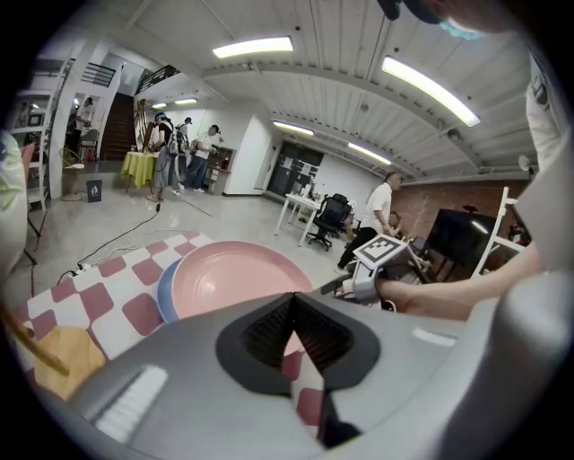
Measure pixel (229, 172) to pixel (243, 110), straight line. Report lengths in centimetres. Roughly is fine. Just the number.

184

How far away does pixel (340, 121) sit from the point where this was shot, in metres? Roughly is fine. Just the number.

2.77

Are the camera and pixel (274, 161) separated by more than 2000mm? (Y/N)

Y

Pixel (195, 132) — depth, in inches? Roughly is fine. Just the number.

132

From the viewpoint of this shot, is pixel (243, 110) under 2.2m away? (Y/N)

N

